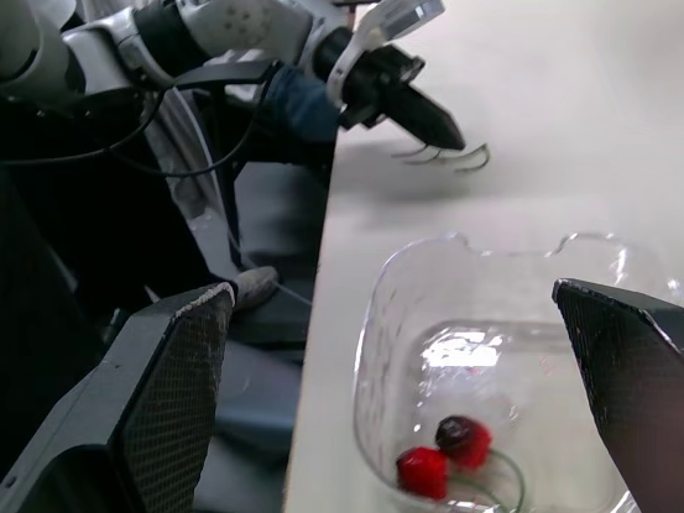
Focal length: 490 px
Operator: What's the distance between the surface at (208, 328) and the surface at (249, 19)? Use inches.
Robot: Looks like 14.6 in.
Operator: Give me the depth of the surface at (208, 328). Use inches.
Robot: Maybe 3.3 in.
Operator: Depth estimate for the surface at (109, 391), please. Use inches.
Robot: 2.5 in.
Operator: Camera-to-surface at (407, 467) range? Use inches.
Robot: The surface at (407, 467) sits about 10.6 in away.
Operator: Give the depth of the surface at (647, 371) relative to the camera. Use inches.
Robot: Roughly 2.8 in.
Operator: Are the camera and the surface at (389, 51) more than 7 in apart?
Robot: yes
